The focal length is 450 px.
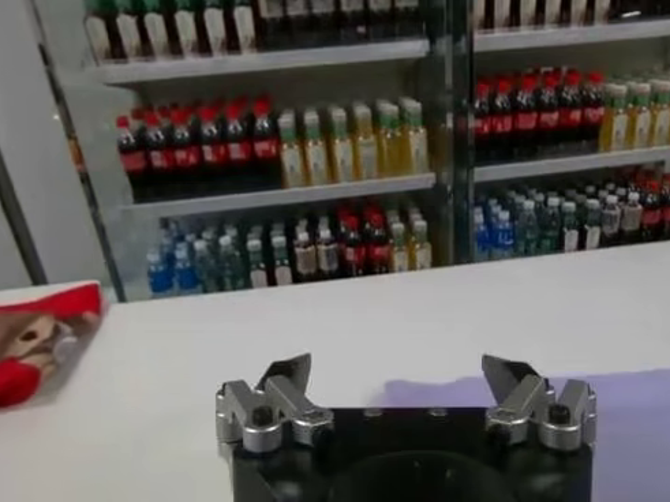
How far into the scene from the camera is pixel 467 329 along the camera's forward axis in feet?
1.425

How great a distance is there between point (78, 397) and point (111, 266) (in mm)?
951

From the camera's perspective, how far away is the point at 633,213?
1366mm

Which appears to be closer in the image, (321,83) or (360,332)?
(360,332)

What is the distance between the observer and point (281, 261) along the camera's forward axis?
1.377 meters

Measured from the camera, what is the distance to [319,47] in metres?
1.211

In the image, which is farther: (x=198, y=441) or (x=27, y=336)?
(x=27, y=336)

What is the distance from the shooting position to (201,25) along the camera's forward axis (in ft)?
3.827

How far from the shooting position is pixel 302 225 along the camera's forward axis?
143.3cm

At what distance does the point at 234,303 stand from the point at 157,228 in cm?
113.7

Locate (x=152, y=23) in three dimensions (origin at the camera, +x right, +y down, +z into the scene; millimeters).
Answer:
(-452, -563, 1154)

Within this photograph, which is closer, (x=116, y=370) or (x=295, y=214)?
(x=116, y=370)

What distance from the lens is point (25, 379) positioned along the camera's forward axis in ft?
1.282

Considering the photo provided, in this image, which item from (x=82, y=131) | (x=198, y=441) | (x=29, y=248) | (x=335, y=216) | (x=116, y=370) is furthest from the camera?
(x=29, y=248)

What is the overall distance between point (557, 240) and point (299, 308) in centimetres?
117.7

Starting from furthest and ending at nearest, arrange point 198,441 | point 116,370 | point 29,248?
point 29,248
point 116,370
point 198,441

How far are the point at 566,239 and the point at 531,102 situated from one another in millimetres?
446

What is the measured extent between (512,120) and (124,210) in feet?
3.695

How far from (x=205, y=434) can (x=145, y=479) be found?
0.160 feet

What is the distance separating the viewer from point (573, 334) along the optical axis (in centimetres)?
40.5

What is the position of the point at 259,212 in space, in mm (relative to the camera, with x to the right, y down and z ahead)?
(-250, -131, 1544)

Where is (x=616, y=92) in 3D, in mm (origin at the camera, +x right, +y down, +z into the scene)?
(839, -475, 1281)

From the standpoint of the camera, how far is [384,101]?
135.6cm
